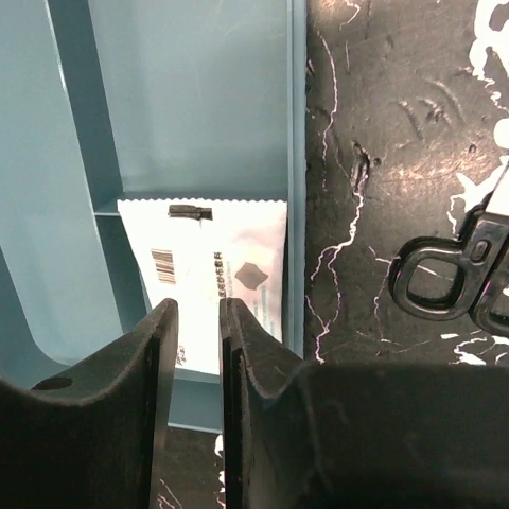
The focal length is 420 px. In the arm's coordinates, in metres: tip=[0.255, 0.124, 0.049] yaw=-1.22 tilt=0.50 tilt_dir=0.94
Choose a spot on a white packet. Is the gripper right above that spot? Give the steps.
White packet: pixel (194, 262)
Going straight down, the gripper lands at: (201, 298)
Error right in the image ≈ -0.002 m
Error up in the image ≈ 0.016 m
Image right, in the arm's axes = (cos(yaw), sin(yaw)) = (cos(-1.22), sin(-1.22)) = (0.344, -0.939)
Image up, in the arm's axes = (-sin(yaw), cos(yaw)) = (0.939, 0.344)
Move = error right * image right + error up * image up = -0.002 * (0.344, -0.939) + 0.016 * (0.939, 0.344) = (0.014, 0.007) m
Goal = tip + move = (0.255, 0.124) + (0.014, 0.007) = (0.269, 0.131) m
Length of the move = sqrt(0.014^2 + 0.007^2) = 0.016 m
Lined up (within 0.02 m)? 0.016 < 0.02, so yes
